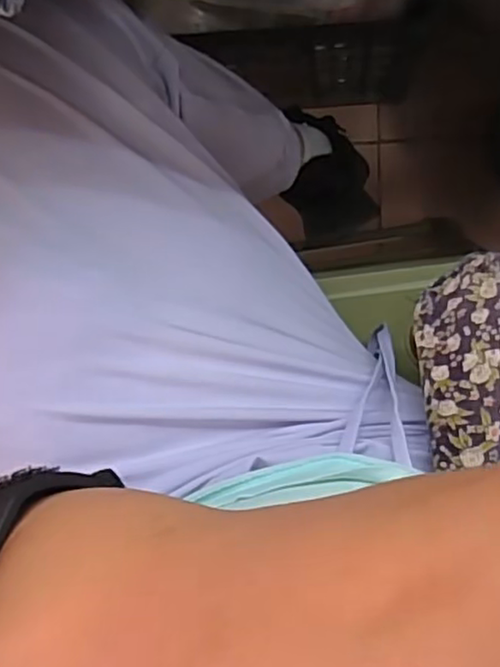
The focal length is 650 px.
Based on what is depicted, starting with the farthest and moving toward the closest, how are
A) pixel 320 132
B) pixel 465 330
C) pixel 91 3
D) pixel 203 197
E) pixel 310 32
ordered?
pixel 320 132 → pixel 310 32 → pixel 91 3 → pixel 203 197 → pixel 465 330

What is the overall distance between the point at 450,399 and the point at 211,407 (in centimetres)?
11.5

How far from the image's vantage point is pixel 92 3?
0.439m

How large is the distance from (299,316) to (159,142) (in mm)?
134

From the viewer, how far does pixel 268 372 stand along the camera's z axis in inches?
13.07

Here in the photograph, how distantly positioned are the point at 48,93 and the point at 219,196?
4.40 inches

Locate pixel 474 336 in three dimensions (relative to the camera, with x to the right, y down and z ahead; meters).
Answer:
(0.107, 0.001, 0.303)

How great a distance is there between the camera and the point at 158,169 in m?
0.378

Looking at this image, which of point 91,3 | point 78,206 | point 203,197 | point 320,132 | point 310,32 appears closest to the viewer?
point 78,206

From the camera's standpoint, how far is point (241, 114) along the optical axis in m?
0.569

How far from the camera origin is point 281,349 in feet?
1.123

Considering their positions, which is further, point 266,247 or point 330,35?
point 330,35

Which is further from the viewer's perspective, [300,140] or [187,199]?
[300,140]

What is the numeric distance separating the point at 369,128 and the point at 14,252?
68.5cm

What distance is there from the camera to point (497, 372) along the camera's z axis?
29.0 cm

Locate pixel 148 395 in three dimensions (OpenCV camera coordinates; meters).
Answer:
(-0.048, 0.029, 0.320)

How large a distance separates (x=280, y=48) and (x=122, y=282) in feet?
1.540

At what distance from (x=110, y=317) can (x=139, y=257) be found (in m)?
0.036

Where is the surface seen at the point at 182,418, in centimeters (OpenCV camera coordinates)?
(-3.2, 4.1, 32.4)

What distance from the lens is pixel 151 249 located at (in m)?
0.340

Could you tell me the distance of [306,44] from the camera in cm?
68.8

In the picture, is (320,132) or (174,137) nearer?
(174,137)

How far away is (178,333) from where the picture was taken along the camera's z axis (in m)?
0.326
